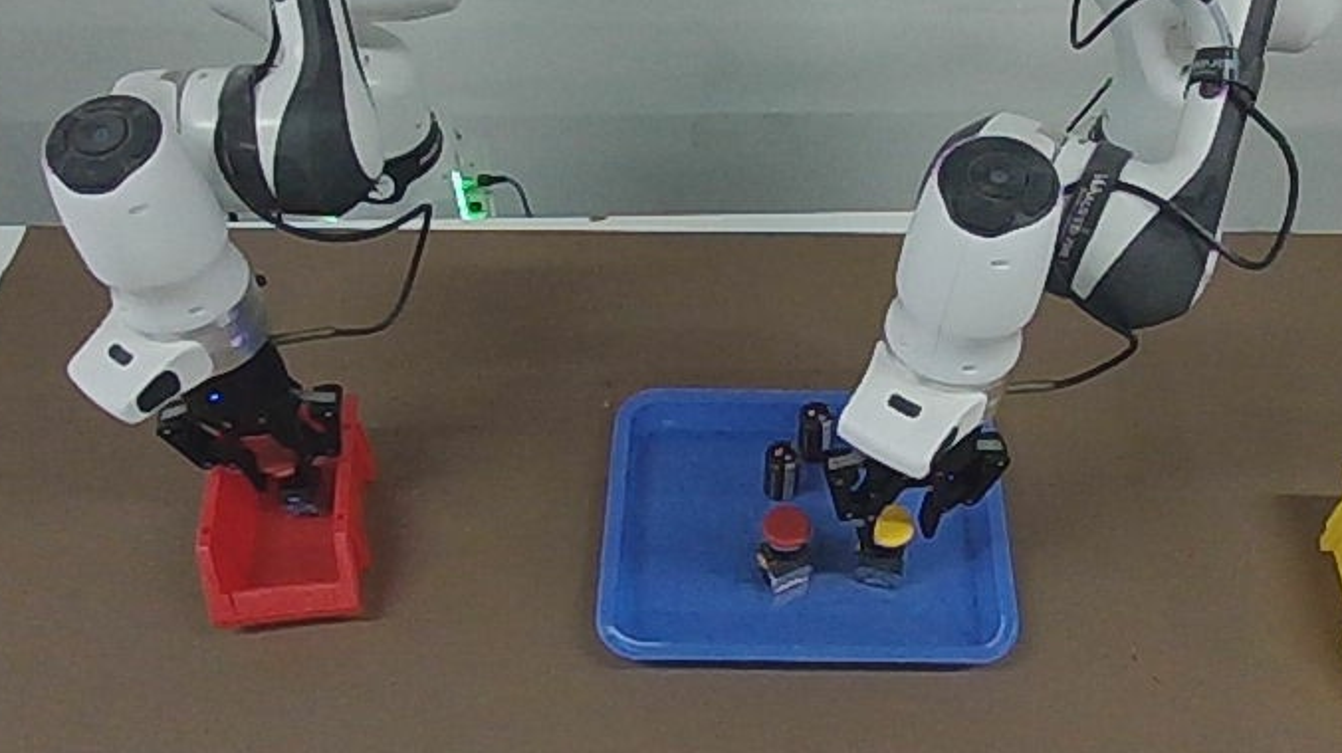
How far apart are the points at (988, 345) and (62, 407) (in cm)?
85.2
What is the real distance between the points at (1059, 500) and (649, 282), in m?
0.451
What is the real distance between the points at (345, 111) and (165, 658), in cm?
46.0
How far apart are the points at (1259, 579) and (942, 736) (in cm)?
30.8
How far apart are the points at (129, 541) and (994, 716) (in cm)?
72.5
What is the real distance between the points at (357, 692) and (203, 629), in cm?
14.1
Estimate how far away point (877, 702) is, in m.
0.949
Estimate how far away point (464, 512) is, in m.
1.043
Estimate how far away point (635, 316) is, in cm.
117.6
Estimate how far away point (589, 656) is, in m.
0.965
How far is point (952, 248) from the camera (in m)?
0.681
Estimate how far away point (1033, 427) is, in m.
1.108
